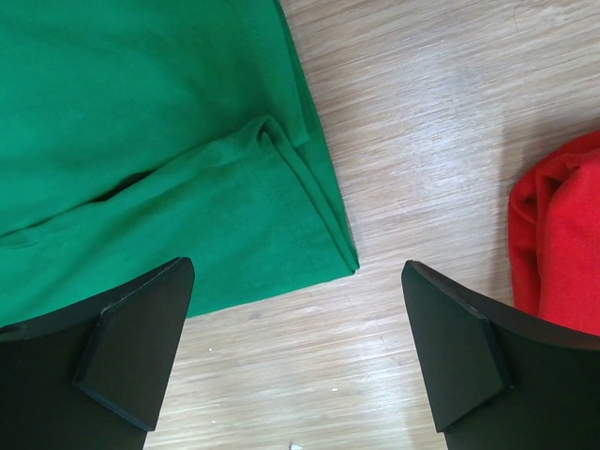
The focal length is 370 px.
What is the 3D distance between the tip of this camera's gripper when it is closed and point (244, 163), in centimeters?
8.4

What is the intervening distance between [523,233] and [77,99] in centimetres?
26.6

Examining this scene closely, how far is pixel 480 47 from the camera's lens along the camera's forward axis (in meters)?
0.185

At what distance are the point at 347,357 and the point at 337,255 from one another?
0.097 metres

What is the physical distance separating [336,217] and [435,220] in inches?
2.42

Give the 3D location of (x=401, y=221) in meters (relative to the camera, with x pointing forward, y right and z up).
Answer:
(0.227, 0.062, 0.002)

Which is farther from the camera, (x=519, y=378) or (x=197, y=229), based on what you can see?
(x=197, y=229)

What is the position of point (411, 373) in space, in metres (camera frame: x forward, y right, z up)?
(0.278, 0.083, -0.113)

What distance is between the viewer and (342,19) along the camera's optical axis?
18.3cm

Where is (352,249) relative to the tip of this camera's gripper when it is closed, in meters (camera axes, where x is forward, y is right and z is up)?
(0.078, 0.034, 0.002)

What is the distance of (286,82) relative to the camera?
19.1cm

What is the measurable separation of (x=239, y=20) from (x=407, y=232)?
0.153 m

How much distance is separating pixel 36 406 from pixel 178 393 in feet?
0.874

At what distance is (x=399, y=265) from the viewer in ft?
0.787

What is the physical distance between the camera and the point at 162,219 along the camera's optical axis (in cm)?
22.8

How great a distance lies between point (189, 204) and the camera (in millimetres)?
223

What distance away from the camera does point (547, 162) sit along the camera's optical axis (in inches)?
7.39

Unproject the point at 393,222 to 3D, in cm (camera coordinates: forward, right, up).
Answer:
(22.8, 5.7, 0.1)

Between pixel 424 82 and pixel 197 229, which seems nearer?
pixel 424 82

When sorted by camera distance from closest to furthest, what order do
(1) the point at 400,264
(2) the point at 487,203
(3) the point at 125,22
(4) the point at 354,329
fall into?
(3) the point at 125,22
(2) the point at 487,203
(1) the point at 400,264
(4) the point at 354,329

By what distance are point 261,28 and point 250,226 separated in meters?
0.110

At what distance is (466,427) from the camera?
0.092m

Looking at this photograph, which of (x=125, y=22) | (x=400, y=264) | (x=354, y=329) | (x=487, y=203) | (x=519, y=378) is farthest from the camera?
(x=354, y=329)

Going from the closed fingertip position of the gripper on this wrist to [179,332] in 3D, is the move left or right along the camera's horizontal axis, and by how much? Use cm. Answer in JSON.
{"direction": "left", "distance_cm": 4.3}

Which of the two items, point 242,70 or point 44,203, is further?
point 44,203

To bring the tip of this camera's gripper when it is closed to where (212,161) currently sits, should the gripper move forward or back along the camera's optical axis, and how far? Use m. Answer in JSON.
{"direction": "forward", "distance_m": 0.044}

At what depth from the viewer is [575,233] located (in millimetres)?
179
